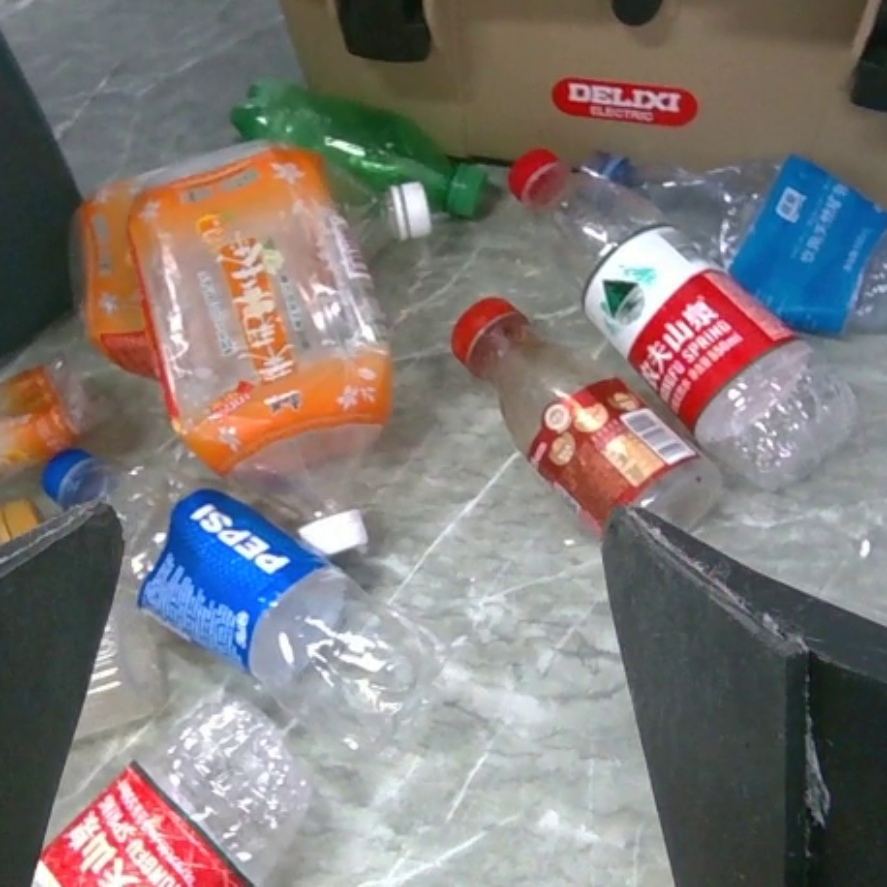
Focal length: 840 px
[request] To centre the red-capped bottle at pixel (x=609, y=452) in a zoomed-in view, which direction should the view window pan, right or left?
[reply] right
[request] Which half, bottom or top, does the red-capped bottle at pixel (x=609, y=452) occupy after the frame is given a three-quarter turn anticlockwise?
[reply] bottom
